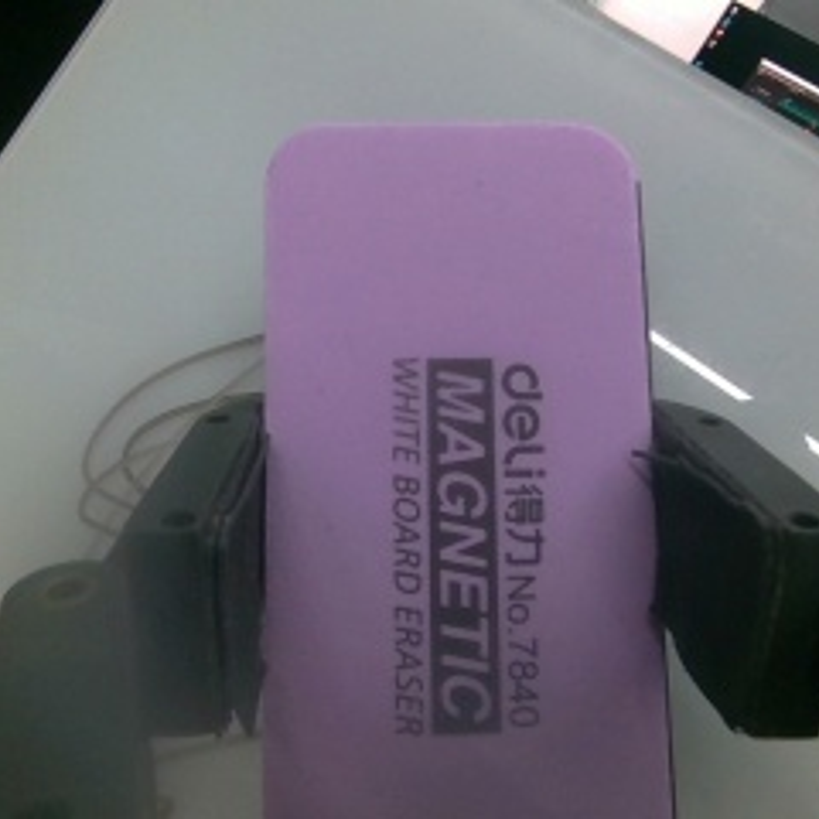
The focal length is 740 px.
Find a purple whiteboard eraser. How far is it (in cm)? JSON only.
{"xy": [465, 650], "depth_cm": 8.3}
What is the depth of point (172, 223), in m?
0.161
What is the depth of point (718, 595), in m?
0.075
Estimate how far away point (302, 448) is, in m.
0.086
